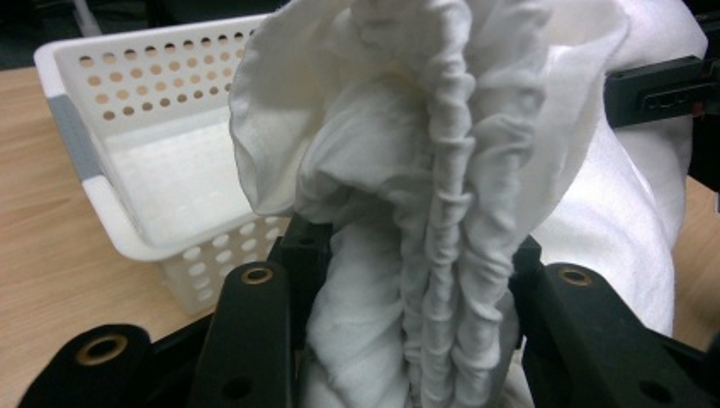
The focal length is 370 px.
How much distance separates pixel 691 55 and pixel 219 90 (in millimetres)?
338

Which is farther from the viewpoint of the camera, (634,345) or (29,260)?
(29,260)

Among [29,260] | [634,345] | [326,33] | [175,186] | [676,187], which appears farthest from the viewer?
[175,186]

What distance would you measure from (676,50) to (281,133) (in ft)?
0.567

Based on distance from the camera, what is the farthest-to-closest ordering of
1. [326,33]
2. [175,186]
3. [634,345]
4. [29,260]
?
1. [175,186]
2. [29,260]
3. [326,33]
4. [634,345]

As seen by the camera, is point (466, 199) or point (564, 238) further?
point (564, 238)

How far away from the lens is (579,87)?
0.209ft

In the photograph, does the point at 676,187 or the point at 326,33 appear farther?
the point at 676,187

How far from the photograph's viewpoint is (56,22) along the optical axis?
4.980 feet

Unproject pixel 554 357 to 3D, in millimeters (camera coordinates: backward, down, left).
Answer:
(-63, 26, -33)

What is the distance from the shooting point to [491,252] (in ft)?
0.202

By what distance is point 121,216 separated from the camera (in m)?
0.174

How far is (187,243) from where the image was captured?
173 mm

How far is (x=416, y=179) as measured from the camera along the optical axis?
0.069 meters

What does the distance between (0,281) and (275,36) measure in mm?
262

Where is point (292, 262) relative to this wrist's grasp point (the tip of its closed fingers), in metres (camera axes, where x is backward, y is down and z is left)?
(0.035, 0.005, 0.024)

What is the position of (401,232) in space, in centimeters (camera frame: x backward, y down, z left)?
(-7.6, 0.6, -0.8)

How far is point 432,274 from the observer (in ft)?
0.222

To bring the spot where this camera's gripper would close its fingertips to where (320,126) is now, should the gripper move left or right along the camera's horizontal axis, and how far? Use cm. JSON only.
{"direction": "left", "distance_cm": 1.9}

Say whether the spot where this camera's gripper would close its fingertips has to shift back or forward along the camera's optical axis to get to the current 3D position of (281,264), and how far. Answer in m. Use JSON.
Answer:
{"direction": "back", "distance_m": 0.033}

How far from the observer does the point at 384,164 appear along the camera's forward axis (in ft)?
0.234

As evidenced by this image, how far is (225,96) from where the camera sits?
35.5 centimetres

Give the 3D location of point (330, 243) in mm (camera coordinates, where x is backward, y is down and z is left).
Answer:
(-84, 9, 7)

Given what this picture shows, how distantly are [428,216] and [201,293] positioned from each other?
0.604 ft

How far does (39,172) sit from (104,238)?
0.088 metres

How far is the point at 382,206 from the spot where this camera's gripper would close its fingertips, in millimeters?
33
